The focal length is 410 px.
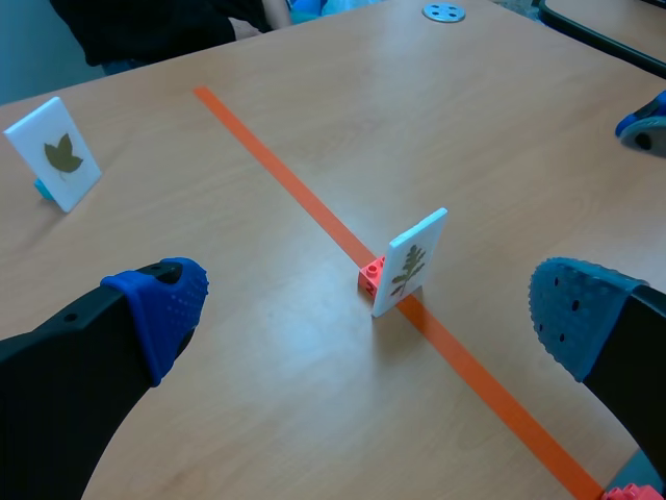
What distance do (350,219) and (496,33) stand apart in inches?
17.52

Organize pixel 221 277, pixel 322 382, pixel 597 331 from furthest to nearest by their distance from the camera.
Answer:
pixel 221 277
pixel 322 382
pixel 597 331

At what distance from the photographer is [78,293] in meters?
0.34

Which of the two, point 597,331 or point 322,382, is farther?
point 322,382

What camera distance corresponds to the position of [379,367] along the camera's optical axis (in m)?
0.31

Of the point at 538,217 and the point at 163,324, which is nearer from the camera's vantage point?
the point at 163,324

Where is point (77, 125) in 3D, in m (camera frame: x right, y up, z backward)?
(-0.297, 0.151, -0.464)

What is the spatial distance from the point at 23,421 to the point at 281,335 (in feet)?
0.87

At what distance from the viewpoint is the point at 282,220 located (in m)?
0.39

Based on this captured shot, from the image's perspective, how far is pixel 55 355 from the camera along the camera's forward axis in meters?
0.07

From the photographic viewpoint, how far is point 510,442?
28.4 centimetres

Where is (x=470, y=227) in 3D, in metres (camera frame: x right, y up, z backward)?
(0.130, 0.029, -0.396)

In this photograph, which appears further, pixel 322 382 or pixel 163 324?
pixel 322 382

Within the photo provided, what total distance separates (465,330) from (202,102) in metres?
0.40

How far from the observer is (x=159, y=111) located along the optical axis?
1.582ft

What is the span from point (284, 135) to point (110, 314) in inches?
16.31

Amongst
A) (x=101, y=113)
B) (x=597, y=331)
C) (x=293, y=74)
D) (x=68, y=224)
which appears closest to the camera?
(x=597, y=331)

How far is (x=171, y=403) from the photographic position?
0.29 metres

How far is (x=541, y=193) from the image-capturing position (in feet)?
1.40

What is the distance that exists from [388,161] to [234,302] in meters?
0.23

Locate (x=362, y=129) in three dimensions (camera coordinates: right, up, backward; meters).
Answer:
(0.030, 0.148, -0.475)

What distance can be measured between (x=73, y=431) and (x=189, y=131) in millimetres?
447

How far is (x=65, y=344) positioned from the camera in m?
0.07
